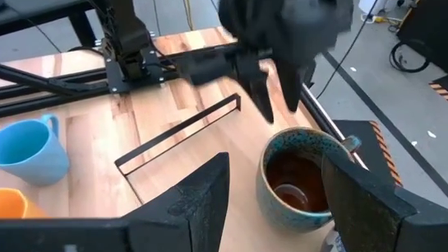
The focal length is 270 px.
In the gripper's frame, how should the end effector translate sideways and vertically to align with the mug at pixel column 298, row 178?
right 4.6 cm; down 13.7 cm
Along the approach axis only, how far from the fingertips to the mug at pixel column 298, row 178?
19.4 cm
